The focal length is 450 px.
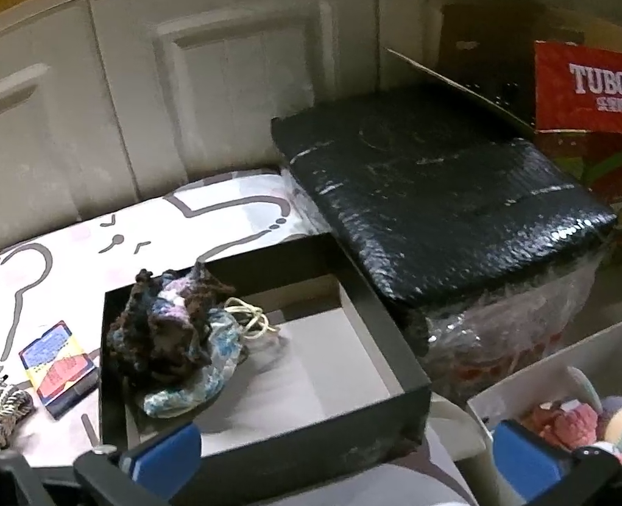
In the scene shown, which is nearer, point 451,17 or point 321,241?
point 321,241

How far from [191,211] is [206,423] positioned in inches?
12.02

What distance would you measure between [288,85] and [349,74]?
85 millimetres

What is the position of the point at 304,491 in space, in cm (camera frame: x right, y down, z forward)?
(-0.6, 15.0, 26.0)

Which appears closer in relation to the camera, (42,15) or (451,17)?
(42,15)

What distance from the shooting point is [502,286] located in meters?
0.32

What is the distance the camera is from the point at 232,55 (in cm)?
52.0

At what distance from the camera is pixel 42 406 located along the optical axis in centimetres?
33.4

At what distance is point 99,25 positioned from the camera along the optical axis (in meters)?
0.44

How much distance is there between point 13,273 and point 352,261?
1.474ft

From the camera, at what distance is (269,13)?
501 millimetres

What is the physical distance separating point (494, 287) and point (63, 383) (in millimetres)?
357

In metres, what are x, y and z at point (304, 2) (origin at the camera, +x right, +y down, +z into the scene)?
(-0.014, -0.311, 0.502)

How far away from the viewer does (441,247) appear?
341 mm

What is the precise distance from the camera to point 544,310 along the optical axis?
1.193 ft

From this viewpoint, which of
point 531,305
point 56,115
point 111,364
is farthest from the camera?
point 56,115

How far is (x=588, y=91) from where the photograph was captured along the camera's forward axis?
0.44 m

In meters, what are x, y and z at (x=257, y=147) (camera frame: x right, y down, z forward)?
(-0.074, -0.145, 0.607)

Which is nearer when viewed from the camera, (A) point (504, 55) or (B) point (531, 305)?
(B) point (531, 305)

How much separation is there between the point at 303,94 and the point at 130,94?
22.4 centimetres

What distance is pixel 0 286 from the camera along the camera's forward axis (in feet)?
1.59

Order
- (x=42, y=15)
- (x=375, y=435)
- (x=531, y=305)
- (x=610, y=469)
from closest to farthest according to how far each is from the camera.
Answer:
(x=610, y=469), (x=375, y=435), (x=531, y=305), (x=42, y=15)

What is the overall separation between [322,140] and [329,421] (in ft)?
1.11
